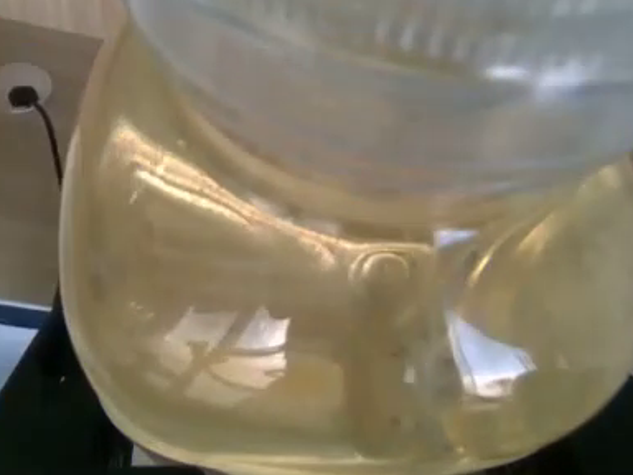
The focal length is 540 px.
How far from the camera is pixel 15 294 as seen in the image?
1.177ft

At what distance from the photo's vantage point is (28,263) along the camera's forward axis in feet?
1.222

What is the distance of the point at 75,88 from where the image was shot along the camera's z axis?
458mm

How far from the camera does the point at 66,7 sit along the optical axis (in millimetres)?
459

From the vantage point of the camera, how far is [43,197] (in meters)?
0.401

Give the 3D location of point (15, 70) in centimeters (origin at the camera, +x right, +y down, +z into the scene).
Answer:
(-27.2, -15.2, 45.0)

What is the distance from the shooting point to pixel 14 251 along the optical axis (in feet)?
1.225

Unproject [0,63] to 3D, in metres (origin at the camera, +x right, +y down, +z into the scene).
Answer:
(-0.285, -0.158, 0.448)

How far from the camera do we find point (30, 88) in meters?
0.445

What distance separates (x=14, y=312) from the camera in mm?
292

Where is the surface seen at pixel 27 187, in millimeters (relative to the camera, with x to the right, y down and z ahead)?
(-231, -41, 401)

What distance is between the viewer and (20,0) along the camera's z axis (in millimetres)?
452
